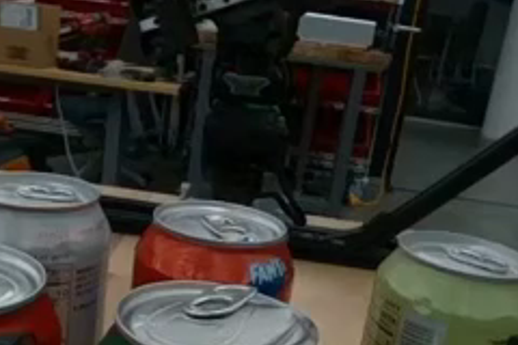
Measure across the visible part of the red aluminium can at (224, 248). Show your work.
Physical span ≈ 5.9 cm
Edges: (141, 240), (289, 255)
Span in pixels = sqrt((289 - 141)^2 + (255 - 240)^2) = 149 px
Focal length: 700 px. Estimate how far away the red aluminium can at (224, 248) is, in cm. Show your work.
Distance = focal length * physical span / span in pixels = 700 * 5.9 / 149 = 27.7 cm
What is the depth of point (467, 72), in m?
4.35
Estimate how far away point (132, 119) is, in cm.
299.4
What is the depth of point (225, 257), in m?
0.27
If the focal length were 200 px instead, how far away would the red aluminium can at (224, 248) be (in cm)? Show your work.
Distance = focal length * physical span / span in pixels = 200 * 5.9 / 149 = 7.9 cm
